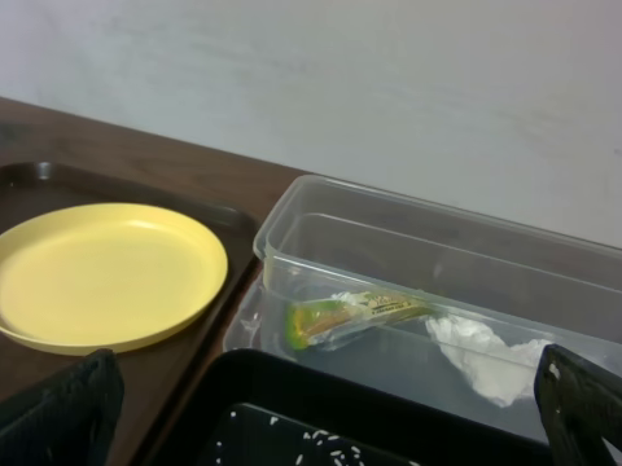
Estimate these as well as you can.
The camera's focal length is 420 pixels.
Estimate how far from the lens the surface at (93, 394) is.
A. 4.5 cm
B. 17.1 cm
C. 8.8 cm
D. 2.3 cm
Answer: C.
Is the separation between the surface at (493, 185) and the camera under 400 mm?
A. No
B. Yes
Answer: A.
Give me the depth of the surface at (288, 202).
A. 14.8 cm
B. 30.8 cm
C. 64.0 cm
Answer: B.
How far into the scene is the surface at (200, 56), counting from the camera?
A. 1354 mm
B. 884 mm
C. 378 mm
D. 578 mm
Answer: D.
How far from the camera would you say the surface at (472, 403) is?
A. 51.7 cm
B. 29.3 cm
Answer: B.
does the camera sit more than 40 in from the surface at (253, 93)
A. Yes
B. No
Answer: B.
